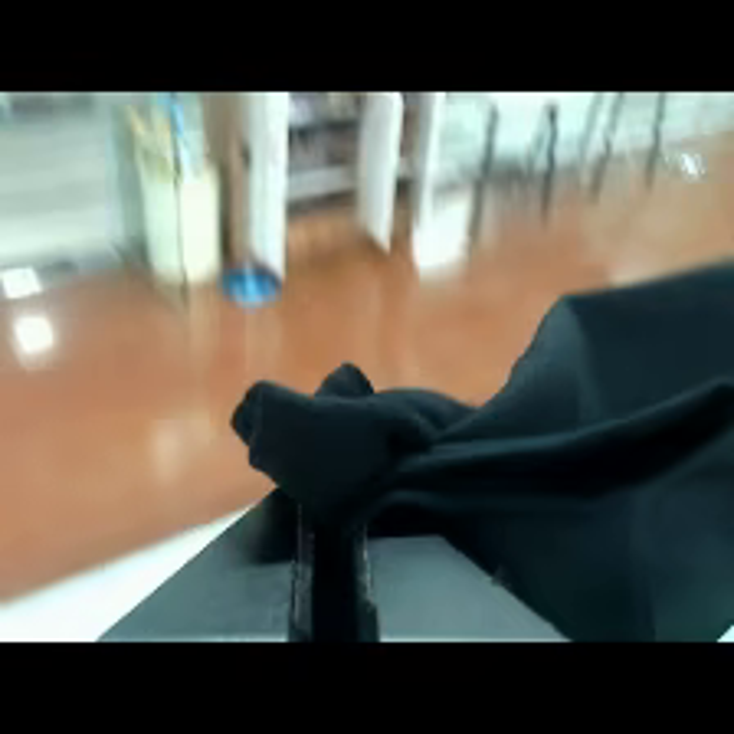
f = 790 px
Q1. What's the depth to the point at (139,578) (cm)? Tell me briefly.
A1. I'd say 93.4 cm.

